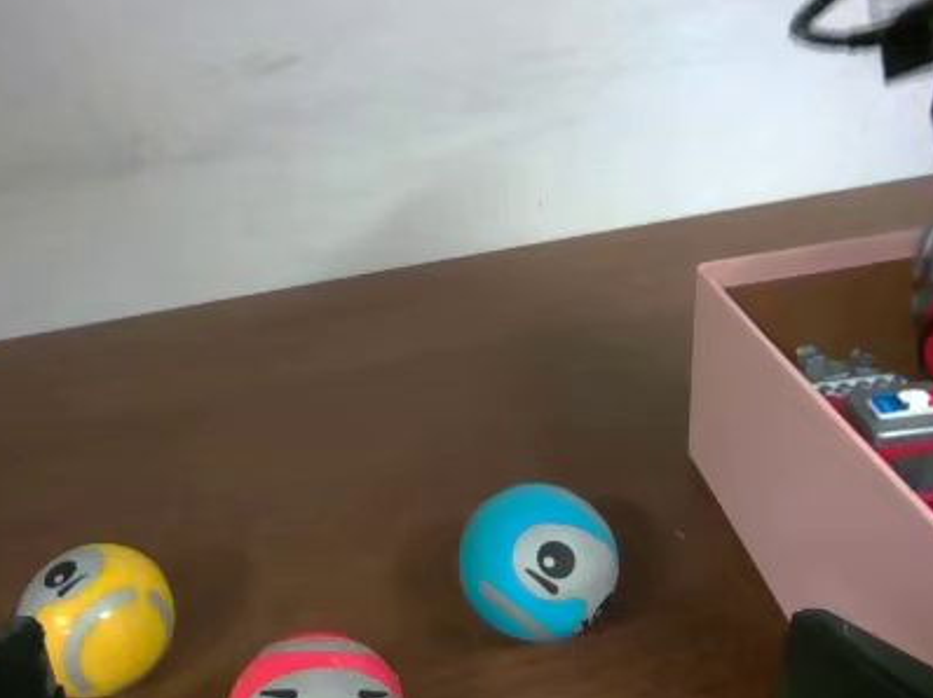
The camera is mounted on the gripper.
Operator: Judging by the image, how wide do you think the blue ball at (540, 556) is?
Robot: 0.056 meters.
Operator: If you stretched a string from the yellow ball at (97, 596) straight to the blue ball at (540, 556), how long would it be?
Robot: 0.161 meters.
